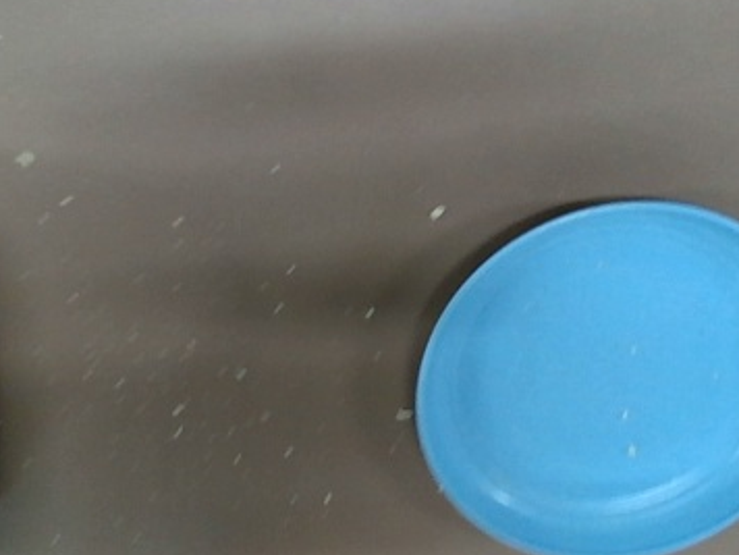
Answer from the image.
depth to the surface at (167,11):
35.3 cm
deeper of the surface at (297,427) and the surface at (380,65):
the surface at (297,427)
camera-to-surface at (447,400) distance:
40.7 cm
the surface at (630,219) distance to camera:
37.3 cm
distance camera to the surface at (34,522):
45.1 cm
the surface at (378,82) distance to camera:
36.5 cm
